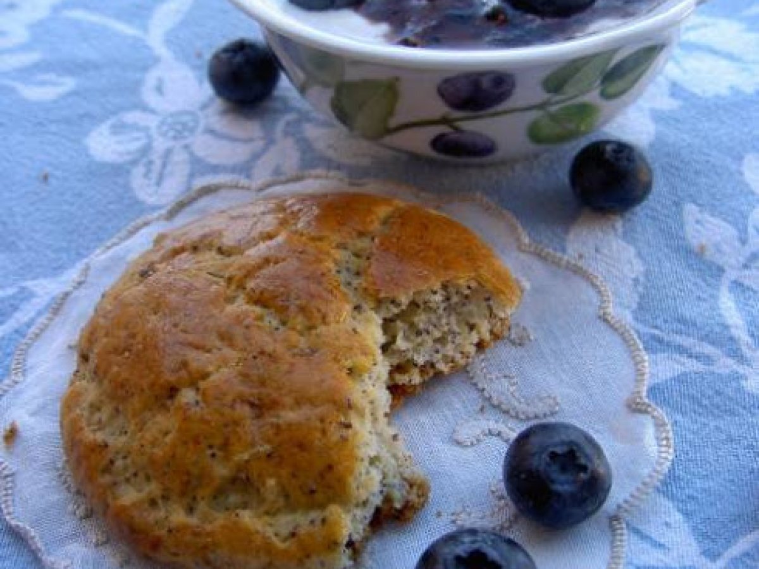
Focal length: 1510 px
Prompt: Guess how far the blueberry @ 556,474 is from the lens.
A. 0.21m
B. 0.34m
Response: A. 0.21m

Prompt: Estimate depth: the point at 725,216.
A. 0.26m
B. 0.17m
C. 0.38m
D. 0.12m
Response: A. 0.26m

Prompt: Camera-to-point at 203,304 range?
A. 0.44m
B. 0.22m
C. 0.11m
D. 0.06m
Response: B. 0.22m

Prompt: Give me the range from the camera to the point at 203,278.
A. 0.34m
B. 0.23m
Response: B. 0.23m

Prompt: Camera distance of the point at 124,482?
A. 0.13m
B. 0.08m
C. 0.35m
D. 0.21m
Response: D. 0.21m

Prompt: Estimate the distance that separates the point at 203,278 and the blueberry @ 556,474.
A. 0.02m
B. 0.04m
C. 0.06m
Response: C. 0.06m

